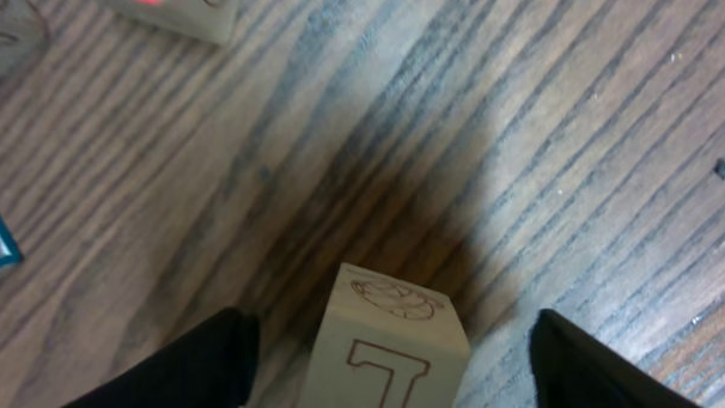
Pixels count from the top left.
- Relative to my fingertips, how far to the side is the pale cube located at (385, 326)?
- right: 0.002 metres
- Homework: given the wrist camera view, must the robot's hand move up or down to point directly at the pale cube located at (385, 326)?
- up
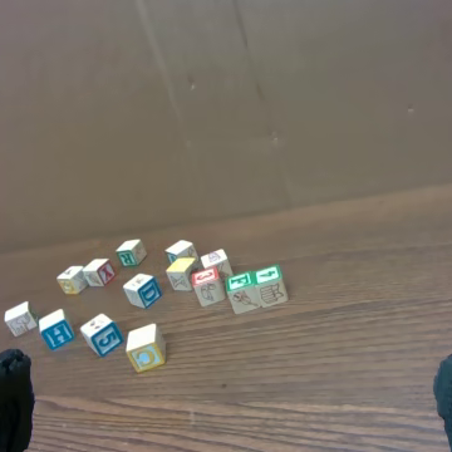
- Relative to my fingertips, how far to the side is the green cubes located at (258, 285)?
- right: 0.013 metres
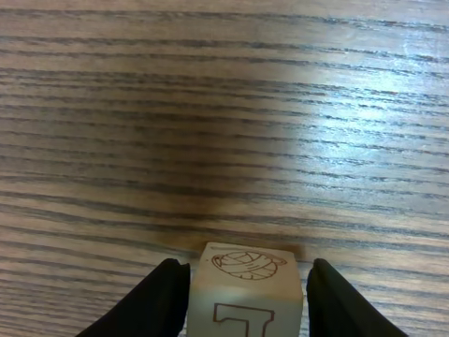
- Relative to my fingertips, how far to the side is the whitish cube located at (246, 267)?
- right: 0.004 metres
